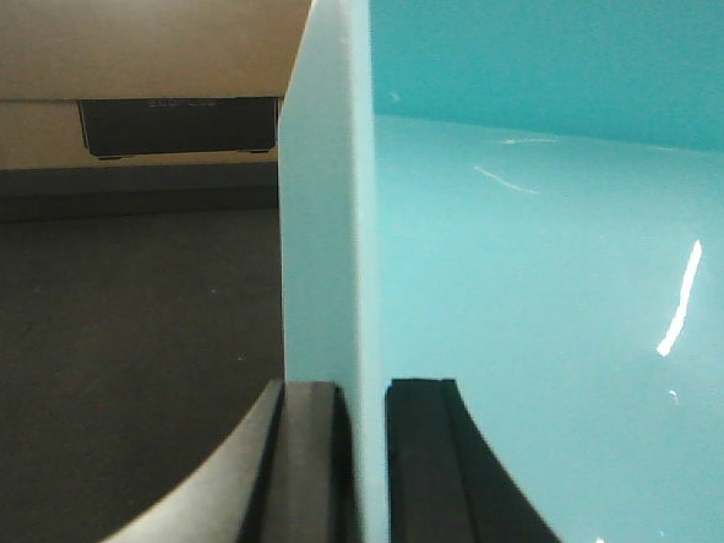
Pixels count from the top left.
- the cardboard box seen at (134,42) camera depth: 69.5 cm
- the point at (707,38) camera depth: 23.6 cm
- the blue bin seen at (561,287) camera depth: 23.7 cm
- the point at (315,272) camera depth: 15.5 cm
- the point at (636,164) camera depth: 27.5 cm
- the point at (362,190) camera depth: 10.4 cm
